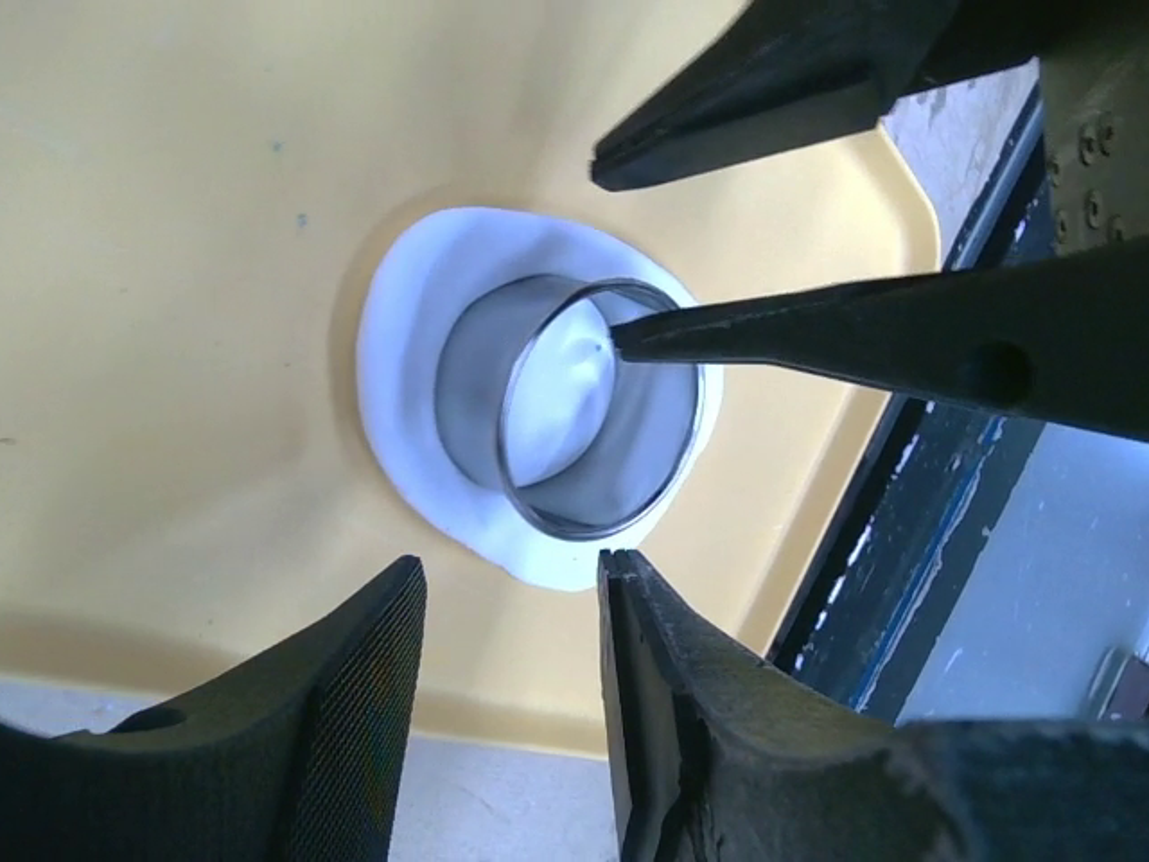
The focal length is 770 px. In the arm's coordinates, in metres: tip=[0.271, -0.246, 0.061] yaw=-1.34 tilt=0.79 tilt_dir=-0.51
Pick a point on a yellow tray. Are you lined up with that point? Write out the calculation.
Yellow tray: at (115, 184)
Spot straight below the gripper: (414, 490)
Offset right in the image ≈ -0.055 m
Offset up in the image ≈ 0.068 m
Image right, in the arm's axes = (cos(yaw), sin(yaw)) = (cos(-1.34), sin(-1.34)) = (0.229, -0.973)
Image up, in the arm's axes = (-sin(yaw), cos(yaw)) = (0.973, 0.229)
Move = offset right × image right + offset up × image up = -0.055 × (0.229, -0.973) + 0.068 × (0.973, 0.229) = (0.054, 0.069) m
Goal = tip + move = (0.271, -0.246) + (0.054, 0.069) = (0.325, -0.177) m
Length of the move = √(0.054² + 0.069²) = 0.088 m
Lined up (within 0.02 m)? 0.088 ≥ 0.02, so no
